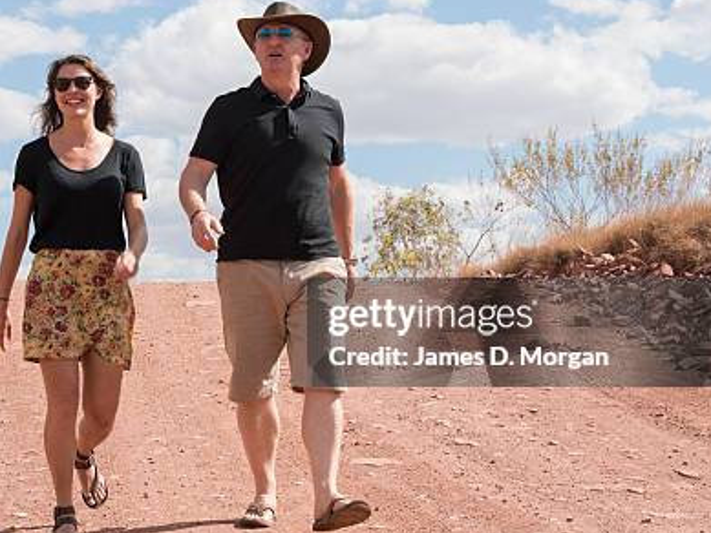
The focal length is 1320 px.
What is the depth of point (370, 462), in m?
7.89
